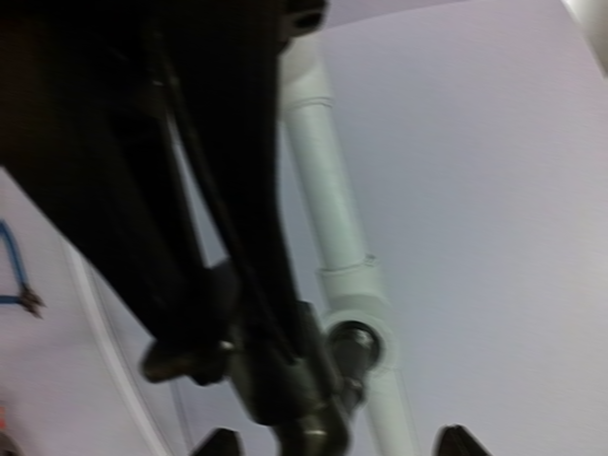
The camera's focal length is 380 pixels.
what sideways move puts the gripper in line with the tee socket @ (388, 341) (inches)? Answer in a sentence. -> The side-to-side move that centers the gripper on the tee socket @ (388, 341) is 1.0 inches to the right.
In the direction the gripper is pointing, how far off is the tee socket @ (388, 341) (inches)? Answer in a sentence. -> The axial distance from the jaws to the tee socket @ (388, 341) is 3.3 inches.
